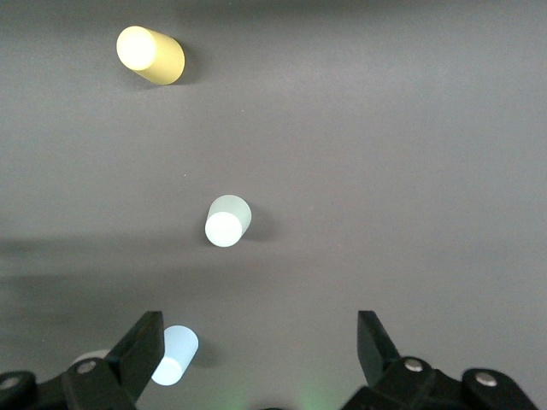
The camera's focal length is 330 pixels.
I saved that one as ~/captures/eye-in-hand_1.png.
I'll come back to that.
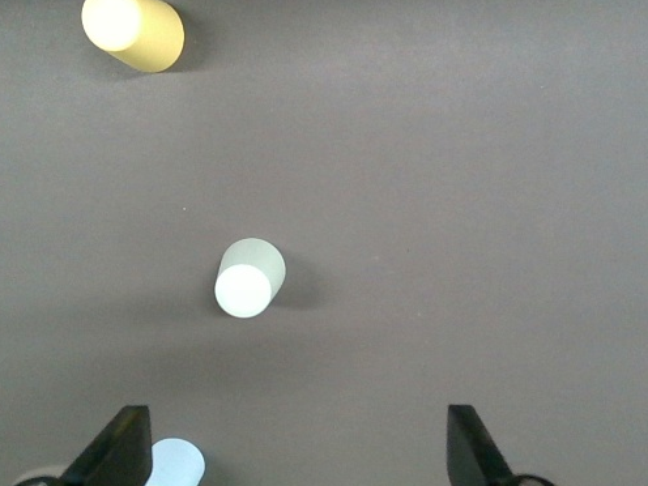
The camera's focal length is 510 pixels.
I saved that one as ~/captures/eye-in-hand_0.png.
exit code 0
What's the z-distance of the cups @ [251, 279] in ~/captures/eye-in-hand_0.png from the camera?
Around 49 centimetres.
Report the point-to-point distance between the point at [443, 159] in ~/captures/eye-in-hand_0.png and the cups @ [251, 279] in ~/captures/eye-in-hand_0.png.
I'd say 25 centimetres.
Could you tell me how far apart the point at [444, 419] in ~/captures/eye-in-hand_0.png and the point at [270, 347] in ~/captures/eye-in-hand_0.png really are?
Approximately 24 centimetres.
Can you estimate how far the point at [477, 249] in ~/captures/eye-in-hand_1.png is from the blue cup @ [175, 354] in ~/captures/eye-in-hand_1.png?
Straight line: 58 centimetres.
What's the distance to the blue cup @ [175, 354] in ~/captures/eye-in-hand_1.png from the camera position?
58 centimetres, roughly.
